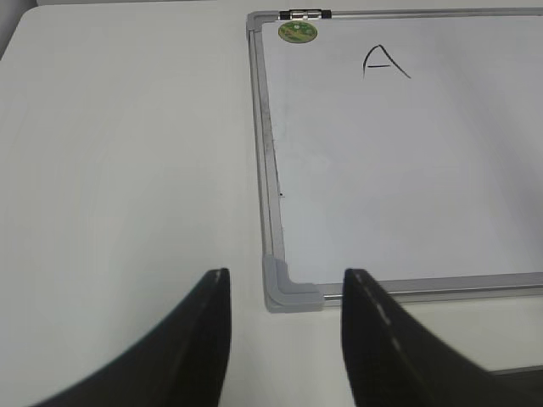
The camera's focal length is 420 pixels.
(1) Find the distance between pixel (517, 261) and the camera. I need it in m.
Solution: About 0.367 meters
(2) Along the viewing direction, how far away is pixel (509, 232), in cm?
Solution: About 38.6 centimeters
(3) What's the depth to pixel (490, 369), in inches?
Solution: About 12.5 inches
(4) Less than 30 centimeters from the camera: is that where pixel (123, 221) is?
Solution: No
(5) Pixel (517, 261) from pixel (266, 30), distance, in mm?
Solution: About 418 millimeters
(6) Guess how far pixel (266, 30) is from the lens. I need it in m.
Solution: About 0.580 meters
